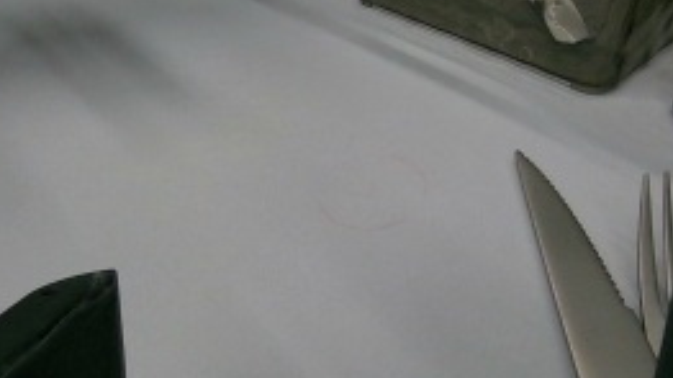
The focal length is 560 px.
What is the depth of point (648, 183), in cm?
18.5
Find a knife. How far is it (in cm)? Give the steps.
Location: (604, 338)
Edges: (573, 362), (646, 339)
Size in pixels = √((646 - 573)² + (362 - 339)²) = 77 px
True size ≈ 2.1 cm
Depth = focal length × true size / size in pixels = 560 × 2.1 / 77 = 15.3 cm
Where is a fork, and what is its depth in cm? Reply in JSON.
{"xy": [653, 289], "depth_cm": 16.0}
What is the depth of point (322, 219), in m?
0.202
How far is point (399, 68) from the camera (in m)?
0.254
